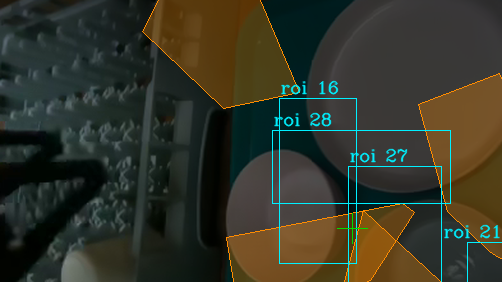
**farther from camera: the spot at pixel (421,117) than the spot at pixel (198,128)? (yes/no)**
No.

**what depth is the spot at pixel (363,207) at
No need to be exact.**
Approx. 360 mm.

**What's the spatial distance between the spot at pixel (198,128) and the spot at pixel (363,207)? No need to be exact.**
Approx. 195 mm.

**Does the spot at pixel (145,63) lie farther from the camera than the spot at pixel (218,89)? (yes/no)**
Yes.

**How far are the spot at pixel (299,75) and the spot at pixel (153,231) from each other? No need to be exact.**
Approx. 212 mm.

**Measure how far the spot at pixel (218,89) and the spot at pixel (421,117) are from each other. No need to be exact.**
Approx. 230 mm.

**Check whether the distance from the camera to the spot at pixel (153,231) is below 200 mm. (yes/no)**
No.

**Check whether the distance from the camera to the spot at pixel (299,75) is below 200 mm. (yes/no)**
No.

